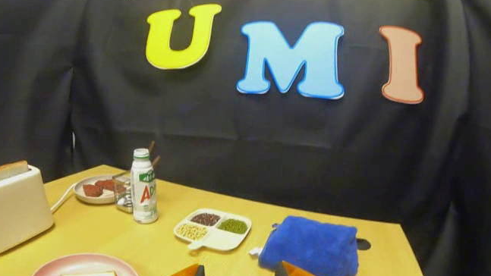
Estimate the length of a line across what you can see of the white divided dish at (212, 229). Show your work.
Real size: about 17.3 cm
Edges: (174, 229), (249, 231)
Size in the image = sqrt((249 - 174)^2 + (231 - 229)^2) = 75 px
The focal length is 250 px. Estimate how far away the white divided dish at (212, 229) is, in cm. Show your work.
Distance = focal length * real size / size in the image = 250 * 17.3 / 75 = 57.7 cm
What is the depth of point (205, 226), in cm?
56.5
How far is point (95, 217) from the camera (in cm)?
57.2
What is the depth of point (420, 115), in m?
0.64
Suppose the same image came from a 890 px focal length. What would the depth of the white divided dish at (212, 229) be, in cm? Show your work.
Distance = focal length * real size / size in the image = 890 * 17.3 / 75 = 205.3 cm
